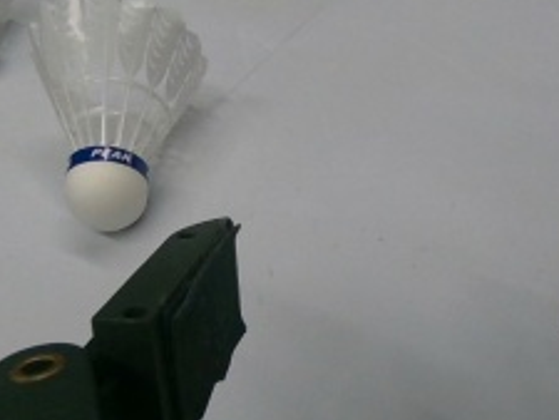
**What's the depth to the spot at pixel 339,180? No need to be exact. Tell me briefly.**
Roughly 189 mm.

**Nearer to camera: the spot at pixel 505,227, or the spot at pixel 520,65? Answer in a sentence.**
The spot at pixel 505,227 is the nearer one.

**what is distance of the spot at pixel 421,83 to the camera
No need to be exact. Answer in a sentence.**
The depth is 221 mm.

**Say the depth of the spot at pixel 150,43. No need to be exact. Tell me briefly.**
Maybe 201 mm.

**Is it the case that the spot at pixel 277,264 lies farther from the camera than the spot at pixel 162,212?**
no

